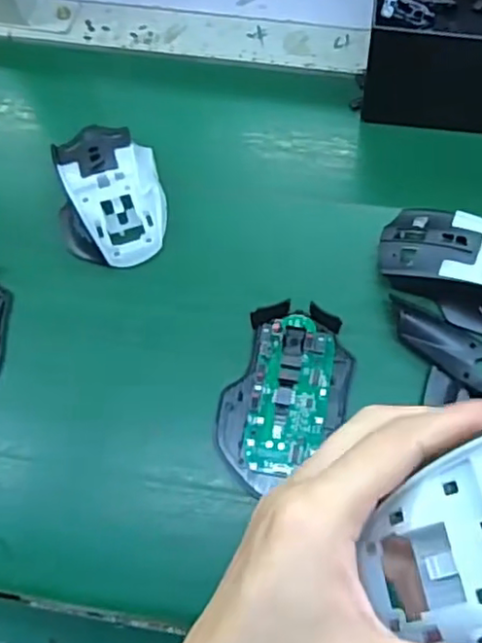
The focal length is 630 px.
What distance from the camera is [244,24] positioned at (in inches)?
20.45

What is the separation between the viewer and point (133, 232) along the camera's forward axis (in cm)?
44.0

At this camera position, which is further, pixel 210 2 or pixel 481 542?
pixel 210 2

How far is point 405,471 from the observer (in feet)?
0.61

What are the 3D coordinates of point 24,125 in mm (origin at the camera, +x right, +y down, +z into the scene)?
(-170, -158, 509)

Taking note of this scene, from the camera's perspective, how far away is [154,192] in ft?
1.42

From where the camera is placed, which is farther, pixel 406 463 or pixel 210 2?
pixel 210 2

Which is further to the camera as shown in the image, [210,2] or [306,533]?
[210,2]

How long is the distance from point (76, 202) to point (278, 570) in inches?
12.13

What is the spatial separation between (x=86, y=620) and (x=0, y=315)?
0.19m

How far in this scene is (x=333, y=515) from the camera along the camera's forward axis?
183 mm

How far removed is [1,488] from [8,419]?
1.60 inches

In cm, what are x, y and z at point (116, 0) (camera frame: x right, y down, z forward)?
(-10.7, -28.2, 54.0)

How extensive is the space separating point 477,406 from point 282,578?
0.08 m

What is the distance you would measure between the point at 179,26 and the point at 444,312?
1.088ft

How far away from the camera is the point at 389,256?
15.85 inches

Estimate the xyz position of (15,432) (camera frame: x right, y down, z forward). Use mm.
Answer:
(-134, 65, 400)

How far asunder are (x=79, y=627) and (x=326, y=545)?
23.0 centimetres

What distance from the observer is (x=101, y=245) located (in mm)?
424

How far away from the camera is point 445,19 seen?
1.597ft

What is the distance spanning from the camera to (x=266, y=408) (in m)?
0.38
